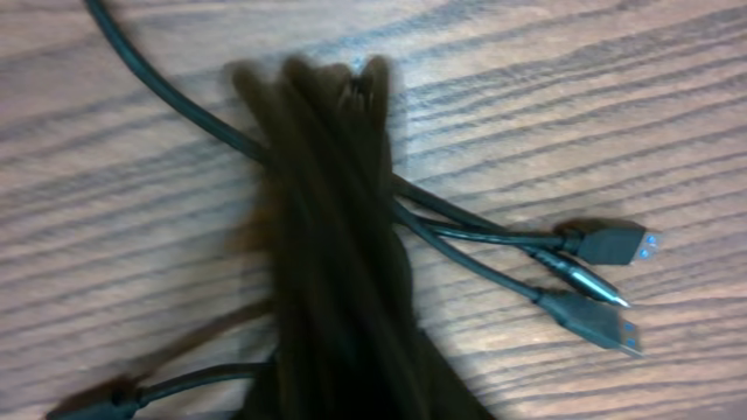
What does the plug near <590, 319> measure across?
Answer: To grasp the plug near <590, 319>, the gripper must open about 0.6 in.
